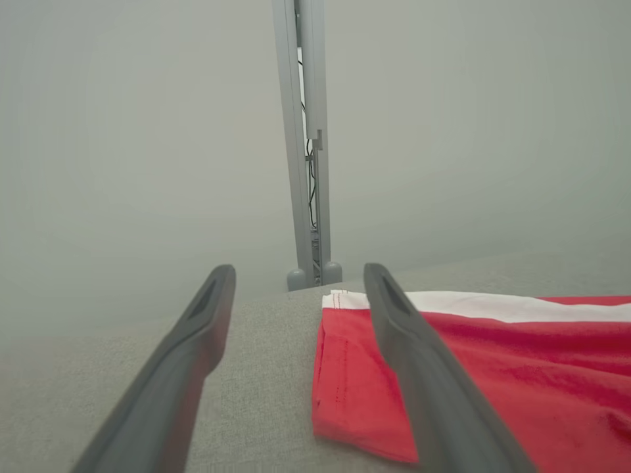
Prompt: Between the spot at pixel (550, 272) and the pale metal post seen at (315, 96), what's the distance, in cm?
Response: I get 45 centimetres.

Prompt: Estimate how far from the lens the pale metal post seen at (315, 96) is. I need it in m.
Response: Around 0.58 metres.

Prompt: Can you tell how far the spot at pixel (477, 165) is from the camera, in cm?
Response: Around 68 centimetres.

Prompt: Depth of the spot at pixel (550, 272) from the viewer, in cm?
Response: 36 centimetres, roughly.

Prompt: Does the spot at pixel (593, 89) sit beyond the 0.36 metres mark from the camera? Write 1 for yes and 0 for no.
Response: 1

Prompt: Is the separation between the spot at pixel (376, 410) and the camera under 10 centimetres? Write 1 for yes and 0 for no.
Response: 0

